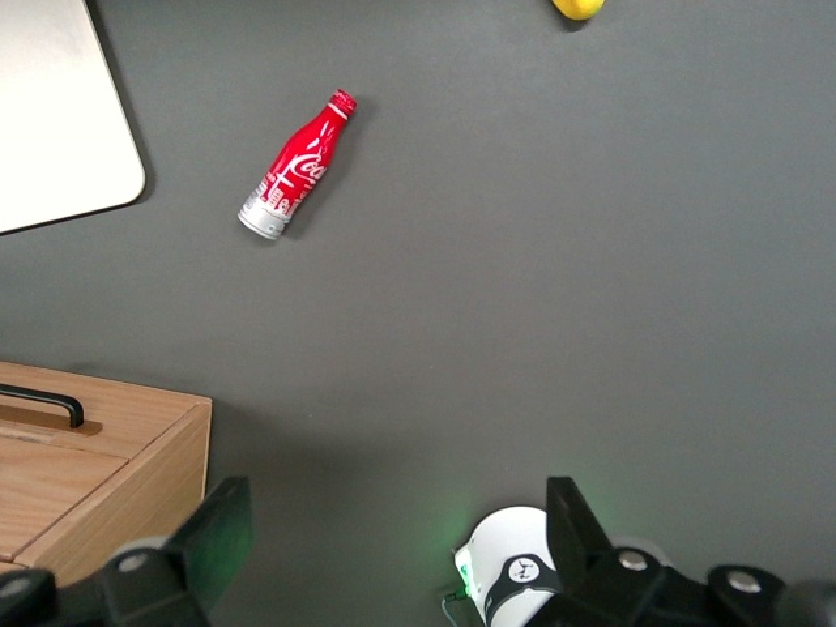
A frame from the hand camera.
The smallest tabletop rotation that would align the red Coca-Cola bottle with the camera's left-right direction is 52°.
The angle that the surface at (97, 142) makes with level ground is 1°.
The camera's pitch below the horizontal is 76°.
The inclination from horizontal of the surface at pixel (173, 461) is 87°.
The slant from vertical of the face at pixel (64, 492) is 3°.
